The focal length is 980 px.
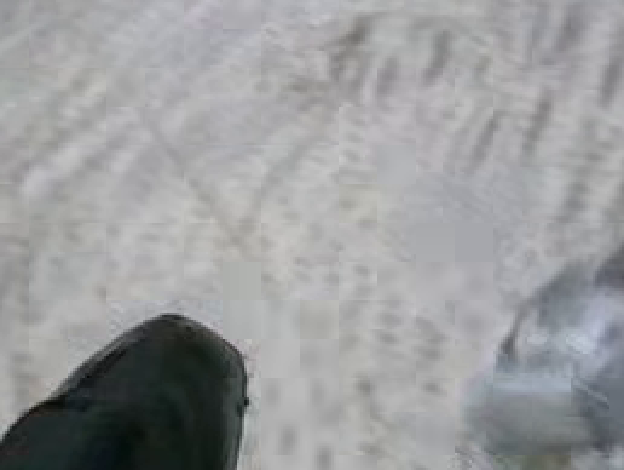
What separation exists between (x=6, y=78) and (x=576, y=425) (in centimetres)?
46.9

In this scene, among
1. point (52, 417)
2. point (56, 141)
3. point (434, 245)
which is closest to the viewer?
point (52, 417)

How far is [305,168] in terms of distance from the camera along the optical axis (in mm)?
481

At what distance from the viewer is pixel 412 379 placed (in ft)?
1.11

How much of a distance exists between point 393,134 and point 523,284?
146 mm

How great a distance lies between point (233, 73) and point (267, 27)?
0.217 feet

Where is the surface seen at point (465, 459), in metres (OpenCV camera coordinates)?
(0.047, 0.070, 0.302)

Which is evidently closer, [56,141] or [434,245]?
[434,245]

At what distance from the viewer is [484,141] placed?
0.48m

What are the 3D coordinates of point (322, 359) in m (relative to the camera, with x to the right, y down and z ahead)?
(0.004, 0.045, 0.356)

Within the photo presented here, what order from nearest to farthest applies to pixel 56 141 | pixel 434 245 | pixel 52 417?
pixel 52 417, pixel 434 245, pixel 56 141

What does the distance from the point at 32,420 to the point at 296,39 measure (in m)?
0.56

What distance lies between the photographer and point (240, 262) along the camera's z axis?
0.42 m

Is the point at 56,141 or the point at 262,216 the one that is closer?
the point at 262,216

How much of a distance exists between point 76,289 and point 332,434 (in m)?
0.15

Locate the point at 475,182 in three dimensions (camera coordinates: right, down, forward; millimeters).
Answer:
(74, -24, 447)

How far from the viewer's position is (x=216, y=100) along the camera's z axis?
1.842 ft

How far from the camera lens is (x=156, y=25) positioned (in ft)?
2.21

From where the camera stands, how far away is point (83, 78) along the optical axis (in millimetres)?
615

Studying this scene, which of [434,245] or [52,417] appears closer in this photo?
[52,417]

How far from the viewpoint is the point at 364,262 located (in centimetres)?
40.5

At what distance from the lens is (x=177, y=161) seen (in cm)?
50.6

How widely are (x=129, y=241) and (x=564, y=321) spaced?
22.9cm
